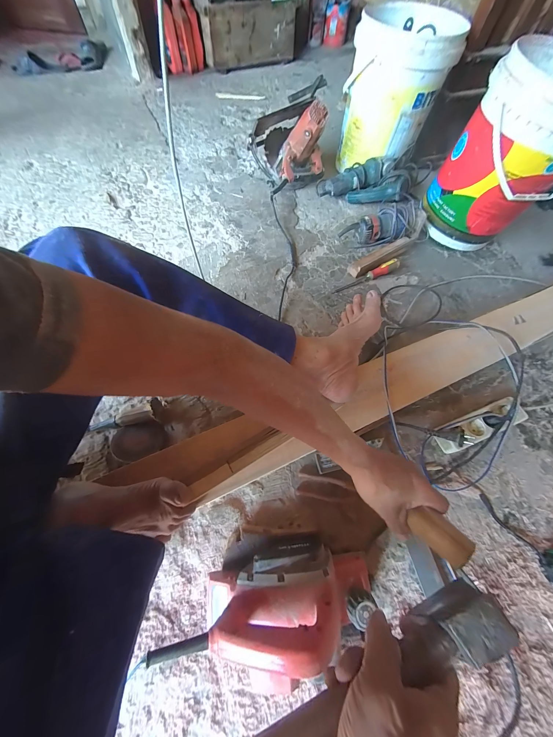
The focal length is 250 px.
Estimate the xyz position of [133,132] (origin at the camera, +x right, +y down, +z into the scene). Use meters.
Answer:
(-0.600, -0.988, 1.044)

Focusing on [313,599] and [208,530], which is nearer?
[313,599]

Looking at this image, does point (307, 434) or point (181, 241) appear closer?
point (307, 434)

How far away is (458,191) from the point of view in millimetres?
709

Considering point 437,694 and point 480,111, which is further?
point 480,111

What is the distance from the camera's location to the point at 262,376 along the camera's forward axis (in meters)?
0.240

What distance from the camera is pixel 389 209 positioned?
77.6cm

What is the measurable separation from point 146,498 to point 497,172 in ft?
3.464

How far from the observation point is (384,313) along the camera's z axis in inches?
27.64

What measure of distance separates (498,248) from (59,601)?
1291mm

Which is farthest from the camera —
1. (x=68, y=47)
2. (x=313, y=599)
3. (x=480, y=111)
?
(x=68, y=47)

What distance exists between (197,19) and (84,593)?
209.7cm

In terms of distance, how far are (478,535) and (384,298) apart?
0.582 metres

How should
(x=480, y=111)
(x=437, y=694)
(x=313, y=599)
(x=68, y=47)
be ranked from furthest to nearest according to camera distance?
(x=68, y=47) > (x=480, y=111) > (x=313, y=599) > (x=437, y=694)

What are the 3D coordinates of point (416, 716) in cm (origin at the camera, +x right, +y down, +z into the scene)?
(10.1, 25.1, 17.9)

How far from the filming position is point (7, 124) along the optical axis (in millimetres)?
1018

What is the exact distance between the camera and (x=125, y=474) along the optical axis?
0.443m

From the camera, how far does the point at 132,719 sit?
14.42 inches

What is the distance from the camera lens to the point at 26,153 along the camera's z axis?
943mm

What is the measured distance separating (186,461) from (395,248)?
82.7 cm

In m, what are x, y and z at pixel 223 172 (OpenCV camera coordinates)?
(-0.204, -0.754, 0.961)

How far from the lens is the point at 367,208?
0.890 m

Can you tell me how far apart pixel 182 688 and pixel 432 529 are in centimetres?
44.9
